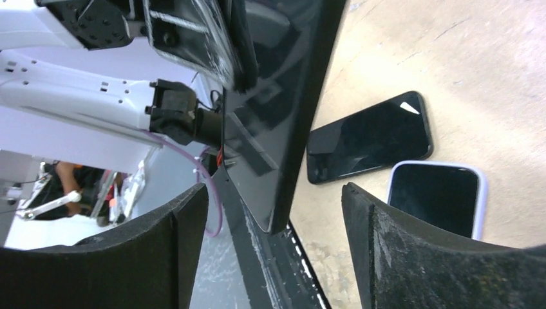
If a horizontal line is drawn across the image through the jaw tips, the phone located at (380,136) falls above it.
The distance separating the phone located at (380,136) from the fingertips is 0.178 meters.
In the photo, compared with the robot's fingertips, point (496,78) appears higher.
